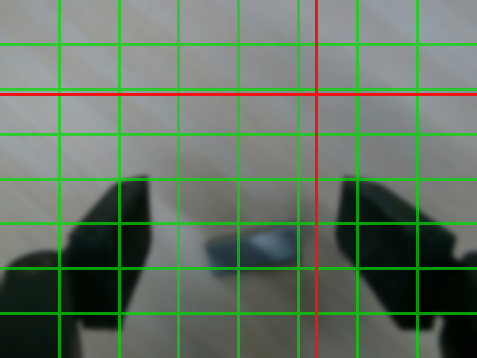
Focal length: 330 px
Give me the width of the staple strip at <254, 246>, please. Best guess: 1.4 cm.
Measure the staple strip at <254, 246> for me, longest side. close to 3.5 cm
